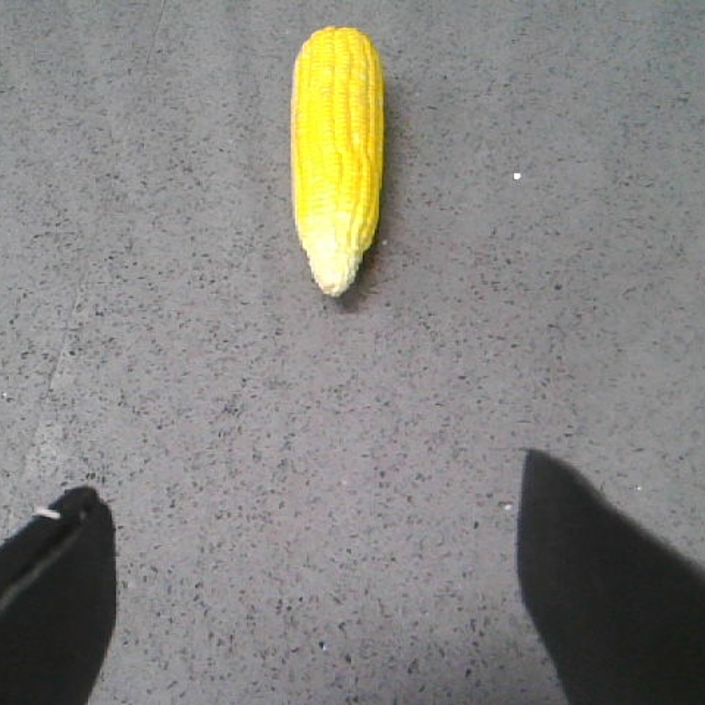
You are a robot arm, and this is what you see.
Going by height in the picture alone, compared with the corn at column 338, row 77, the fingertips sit lower.
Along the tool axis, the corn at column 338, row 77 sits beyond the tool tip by 31cm.
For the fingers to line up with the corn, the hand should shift 1cm right.
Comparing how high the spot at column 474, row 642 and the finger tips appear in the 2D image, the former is lower.
